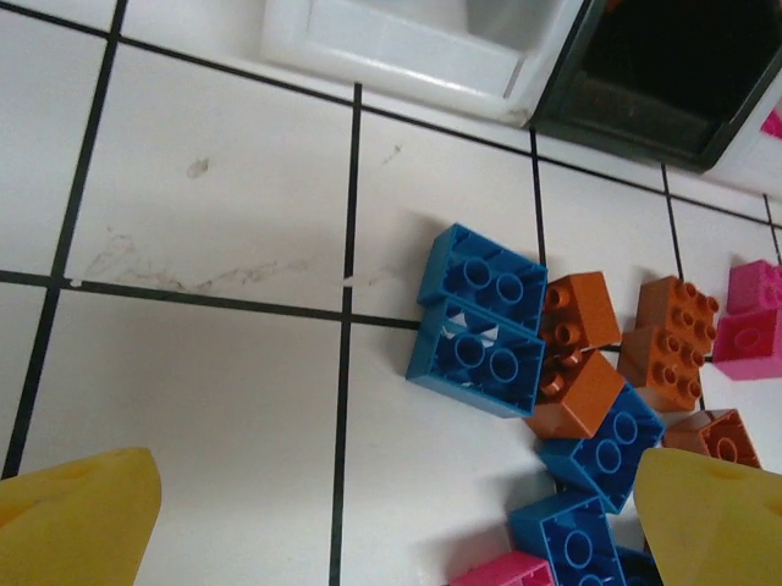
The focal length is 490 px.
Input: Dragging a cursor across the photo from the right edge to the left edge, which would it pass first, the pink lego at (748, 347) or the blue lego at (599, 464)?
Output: The pink lego
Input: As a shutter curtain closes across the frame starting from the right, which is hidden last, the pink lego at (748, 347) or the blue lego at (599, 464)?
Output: The blue lego
